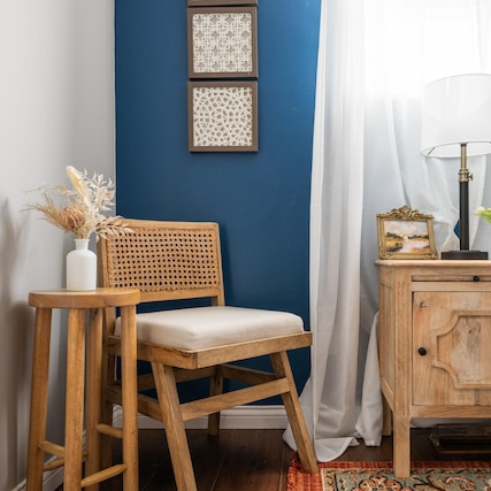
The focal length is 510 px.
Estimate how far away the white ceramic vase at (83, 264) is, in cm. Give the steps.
Edge pixels: (81, 238), (81, 290)
True size ≈ 13.9 cm
Apparent size = 290 − 238 = 52 px
Distance from the camera = focal length × true size ÷ apparent size = 510 × 13.9 ÷ 52 = 136.3 cm
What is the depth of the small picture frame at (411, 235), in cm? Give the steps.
Edge pixels: (377, 233), (434, 233)
True size ≈ 20.9 cm
Apparent size = 434 − 377 = 57 px
Distance from the camera = focal length × true size ÷ apparent size = 510 × 20.9 ÷ 57 = 187.0 cm
